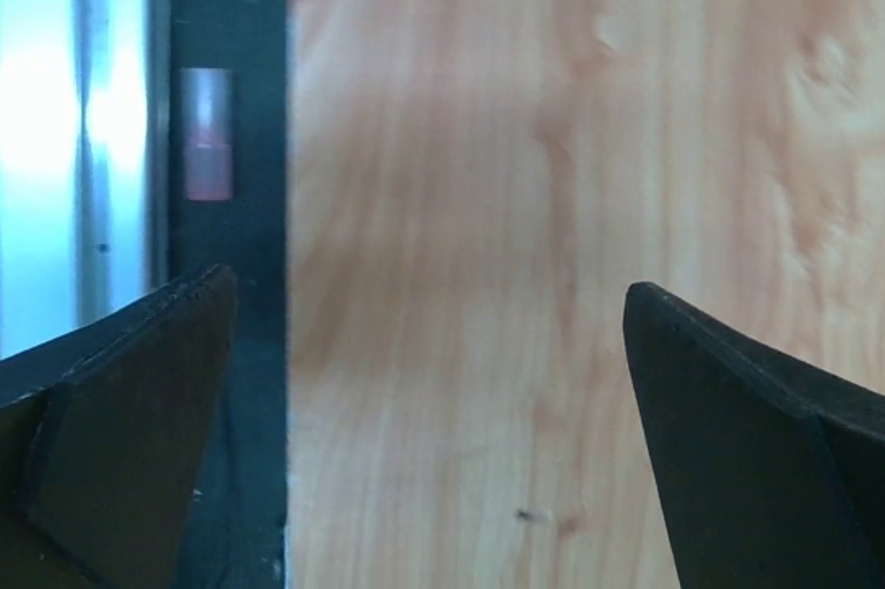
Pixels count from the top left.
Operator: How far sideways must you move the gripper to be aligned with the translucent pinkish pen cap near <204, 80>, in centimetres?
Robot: 6.5 left
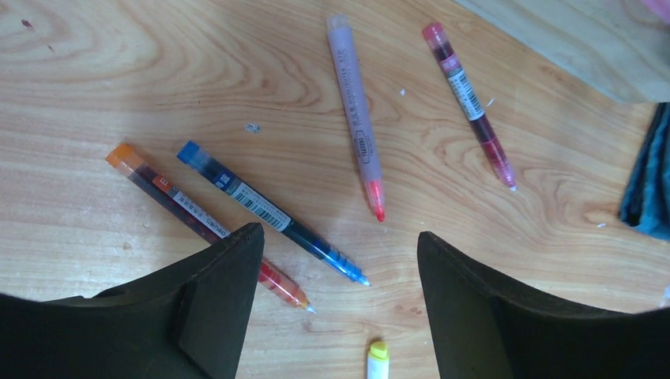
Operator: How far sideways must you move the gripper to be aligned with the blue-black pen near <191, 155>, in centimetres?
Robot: 6.3 left
